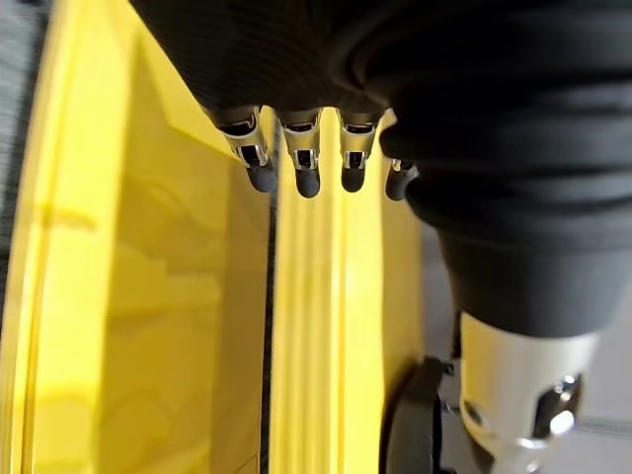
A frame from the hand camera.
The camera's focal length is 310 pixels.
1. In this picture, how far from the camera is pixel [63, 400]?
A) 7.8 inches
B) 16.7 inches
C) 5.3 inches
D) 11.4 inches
D
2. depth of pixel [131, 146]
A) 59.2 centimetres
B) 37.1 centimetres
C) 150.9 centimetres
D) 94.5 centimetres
B
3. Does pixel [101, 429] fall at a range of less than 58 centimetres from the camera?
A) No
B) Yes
B
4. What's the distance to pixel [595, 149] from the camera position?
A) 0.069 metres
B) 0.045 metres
B
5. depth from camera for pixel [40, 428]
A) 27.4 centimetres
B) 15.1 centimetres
A
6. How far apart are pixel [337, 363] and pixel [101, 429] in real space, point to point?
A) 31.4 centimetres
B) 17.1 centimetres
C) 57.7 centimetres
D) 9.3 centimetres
A
